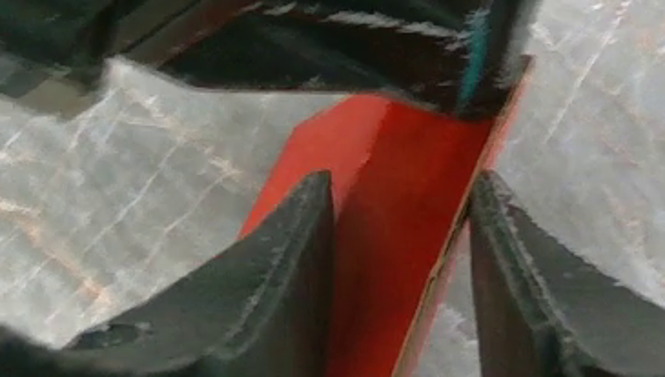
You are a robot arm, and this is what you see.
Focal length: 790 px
[INFO] the surface at x=567, y=102 z distance from camera: 265 millimeters.
[INFO] the surface at x=106, y=0 depth from viewpoint: 83 millimeters.
[INFO] the surface at x=582, y=150 depth value: 261 millimeters.
[INFO] camera-to-surface at x=221, y=166 distance: 237 millimeters.
